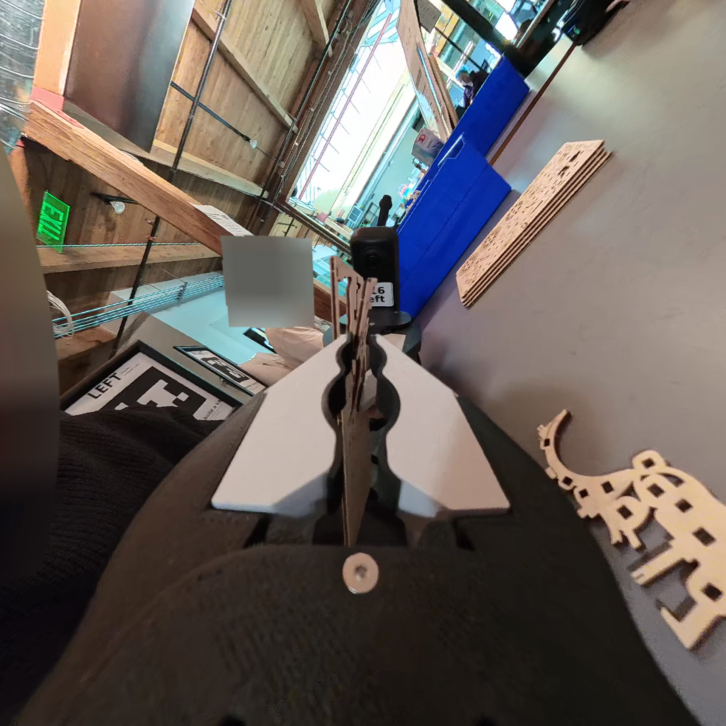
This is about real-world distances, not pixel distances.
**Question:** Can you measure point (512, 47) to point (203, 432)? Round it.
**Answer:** approx. 177cm

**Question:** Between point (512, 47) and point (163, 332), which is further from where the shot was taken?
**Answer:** point (163, 332)

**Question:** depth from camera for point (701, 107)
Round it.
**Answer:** approx. 18cm

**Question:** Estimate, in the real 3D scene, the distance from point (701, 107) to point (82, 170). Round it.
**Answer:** approx. 397cm

